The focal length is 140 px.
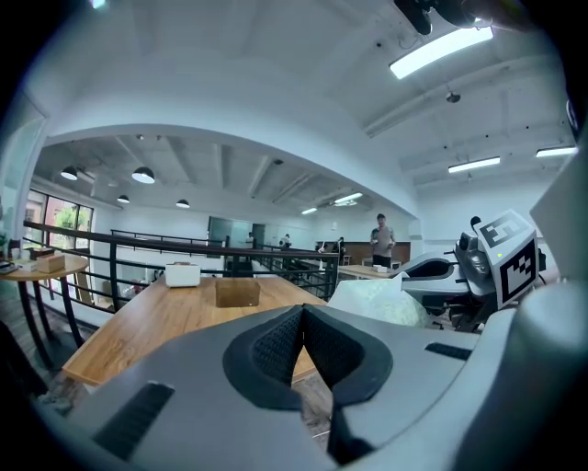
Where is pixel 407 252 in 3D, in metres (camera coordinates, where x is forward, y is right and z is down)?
(4.545, 4.098, 0.656)

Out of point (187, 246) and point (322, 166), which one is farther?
point (322, 166)

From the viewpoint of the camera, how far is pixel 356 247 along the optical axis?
6186 mm

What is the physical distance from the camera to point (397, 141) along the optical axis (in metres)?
2.69

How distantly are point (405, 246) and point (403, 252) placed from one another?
0.26 metres

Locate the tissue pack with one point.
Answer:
[378,299]

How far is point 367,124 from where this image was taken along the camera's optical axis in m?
2.52

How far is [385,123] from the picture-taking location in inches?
87.65

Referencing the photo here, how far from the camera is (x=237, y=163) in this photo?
4.66m

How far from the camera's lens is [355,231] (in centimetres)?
631.8

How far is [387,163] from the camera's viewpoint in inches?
119.28

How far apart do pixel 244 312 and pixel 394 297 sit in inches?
26.61

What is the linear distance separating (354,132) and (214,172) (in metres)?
5.51

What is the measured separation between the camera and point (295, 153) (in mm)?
1727

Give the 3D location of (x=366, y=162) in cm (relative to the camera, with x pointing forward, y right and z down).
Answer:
(256.3, 137.9, -152.4)

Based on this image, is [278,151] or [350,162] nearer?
[278,151]

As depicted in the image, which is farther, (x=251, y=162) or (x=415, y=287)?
(x=251, y=162)

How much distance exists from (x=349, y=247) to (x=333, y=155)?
5.09 metres
